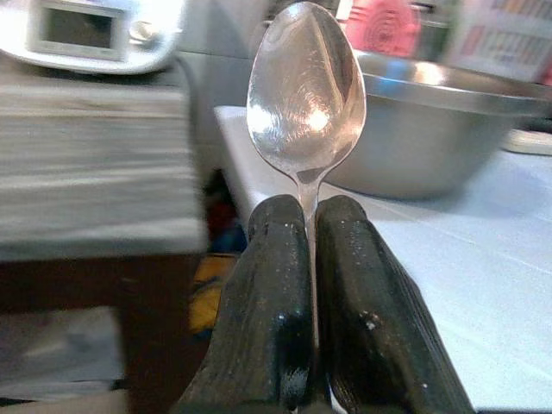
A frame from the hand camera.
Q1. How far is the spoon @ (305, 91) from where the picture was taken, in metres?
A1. about 0.121 metres

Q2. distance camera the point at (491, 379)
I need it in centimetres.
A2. about 15.3 centimetres

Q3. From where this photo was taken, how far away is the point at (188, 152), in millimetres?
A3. about 348 millimetres

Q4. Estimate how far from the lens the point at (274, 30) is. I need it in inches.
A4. about 4.9 inches

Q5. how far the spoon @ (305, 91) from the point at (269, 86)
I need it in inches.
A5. about 0.5 inches

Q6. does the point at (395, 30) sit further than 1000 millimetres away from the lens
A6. nope

